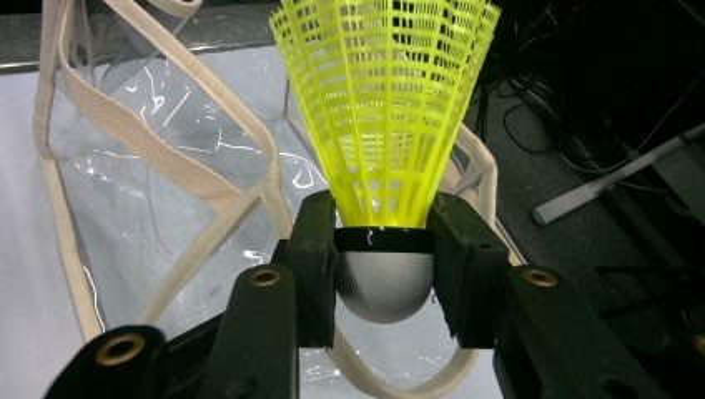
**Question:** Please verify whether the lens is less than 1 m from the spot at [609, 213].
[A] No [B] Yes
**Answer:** A

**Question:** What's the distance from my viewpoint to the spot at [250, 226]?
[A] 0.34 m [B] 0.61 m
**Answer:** A

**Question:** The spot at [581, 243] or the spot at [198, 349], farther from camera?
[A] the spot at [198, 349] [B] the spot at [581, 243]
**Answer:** B

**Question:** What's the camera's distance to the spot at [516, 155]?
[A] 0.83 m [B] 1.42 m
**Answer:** B

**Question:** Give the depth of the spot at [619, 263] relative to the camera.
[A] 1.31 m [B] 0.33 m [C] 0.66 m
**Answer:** A

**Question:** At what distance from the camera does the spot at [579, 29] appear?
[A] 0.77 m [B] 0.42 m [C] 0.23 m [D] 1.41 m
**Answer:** D

